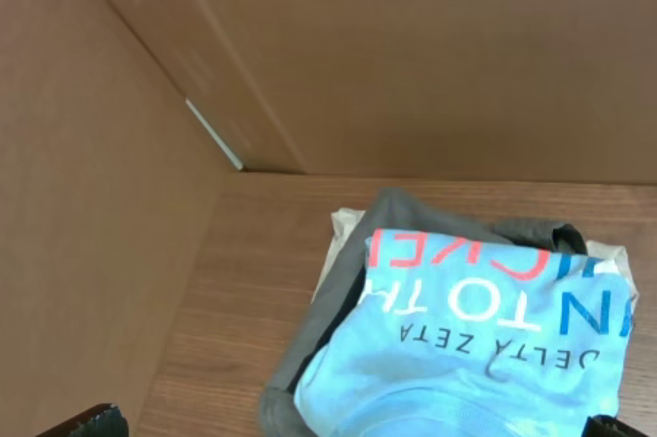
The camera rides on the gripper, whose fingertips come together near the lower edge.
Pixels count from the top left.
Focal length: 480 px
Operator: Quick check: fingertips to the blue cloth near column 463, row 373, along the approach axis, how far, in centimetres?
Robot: The forward offset of the blue cloth near column 463, row 373 from the gripper's fingertips along the approach axis is 19.2 cm.
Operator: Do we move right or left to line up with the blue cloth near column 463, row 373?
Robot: Horizontally, the blue cloth near column 463, row 373 is offset from the gripper to the right.
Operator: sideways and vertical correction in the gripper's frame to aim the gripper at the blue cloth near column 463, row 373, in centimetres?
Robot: To line the gripper up with the blue cloth near column 463, row 373 in its own frame, it should move 7.5 cm to the right and 14.1 cm down.
